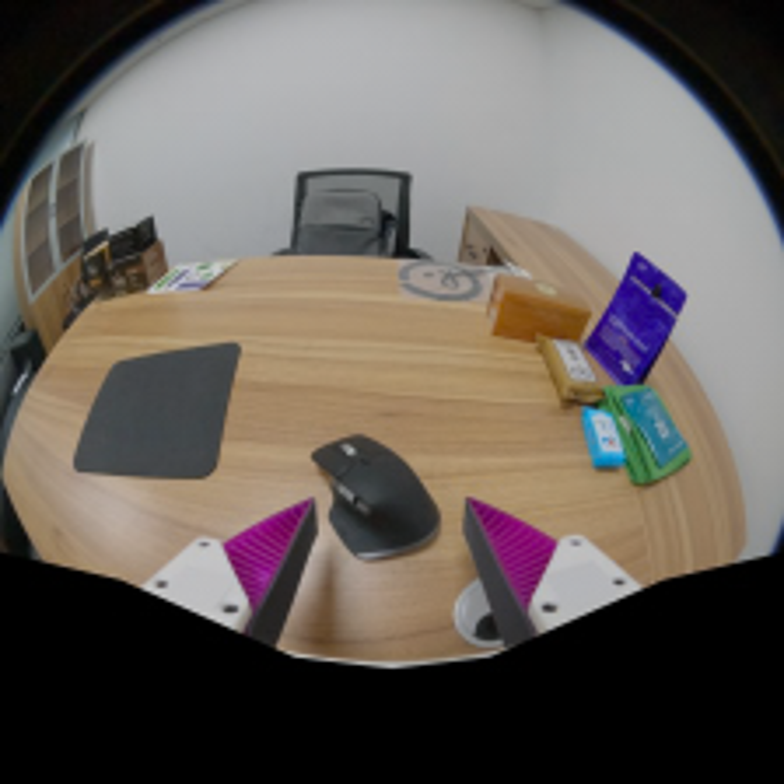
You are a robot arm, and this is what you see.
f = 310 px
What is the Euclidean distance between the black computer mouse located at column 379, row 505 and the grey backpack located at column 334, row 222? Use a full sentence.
The black computer mouse located at column 379, row 505 and the grey backpack located at column 334, row 222 sit about 94.3 centimeters from each other.

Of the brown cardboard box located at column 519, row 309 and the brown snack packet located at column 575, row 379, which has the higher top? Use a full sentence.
Of the brown cardboard box located at column 519, row 309 and the brown snack packet located at column 575, row 379, the brown cardboard box is taller.

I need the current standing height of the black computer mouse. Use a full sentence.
As it sits, the black computer mouse is 4.7 centimeters tall.

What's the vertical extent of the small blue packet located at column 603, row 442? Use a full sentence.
In this pose, the height of the small blue packet located at column 603, row 442 is 2.4 centimeters.

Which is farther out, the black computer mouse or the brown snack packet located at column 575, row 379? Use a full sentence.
Measured from the camera, the farther of the black computer mouse and the brown snack packet located at column 575, row 379 is the brown snack packet.

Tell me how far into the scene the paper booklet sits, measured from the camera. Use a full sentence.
The distance between the camera and the paper booklet comes out to 54.5 centimeters.

